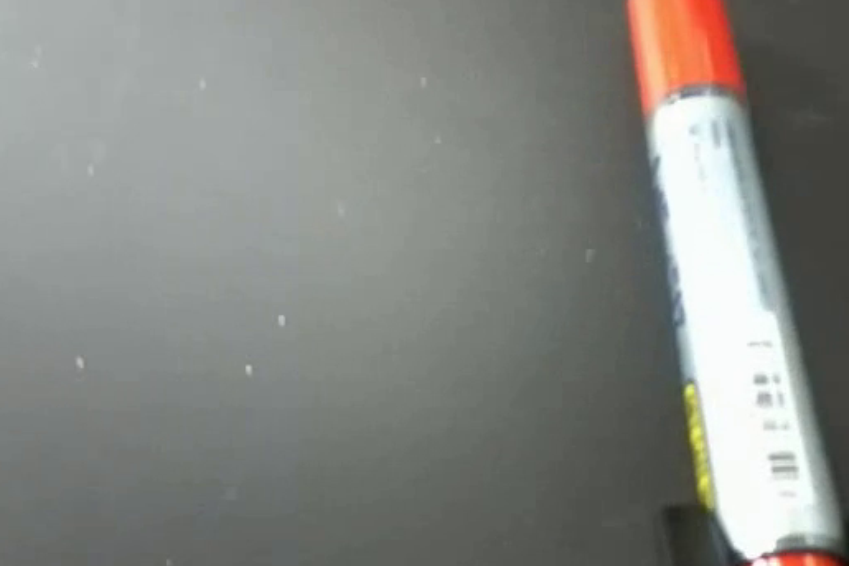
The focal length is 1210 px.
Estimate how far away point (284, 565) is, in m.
0.224
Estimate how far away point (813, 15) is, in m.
0.234
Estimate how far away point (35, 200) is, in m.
0.233
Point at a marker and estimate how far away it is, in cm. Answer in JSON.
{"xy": [745, 299], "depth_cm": 17.7}
